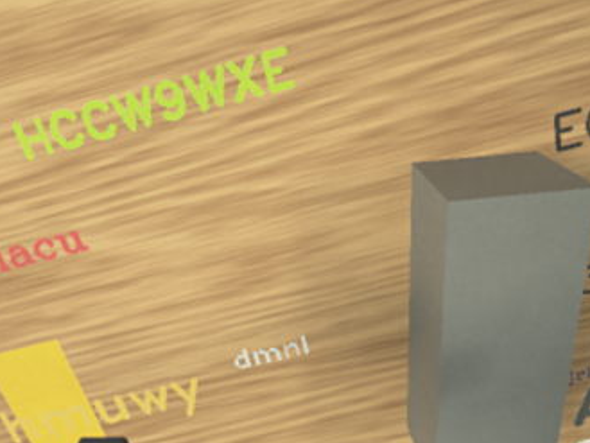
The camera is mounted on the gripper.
Q1. How far does the camera sit from the block at pixel <494, 316>? Use m.
A1. 0.125m

Q2. What's the camera depth reading for the spot at pixel <171, 400>? Use m.
A2. 0.162m

Q3. the depth at the spot at pixel <185, 259>? Use m.
A3. 0.142m

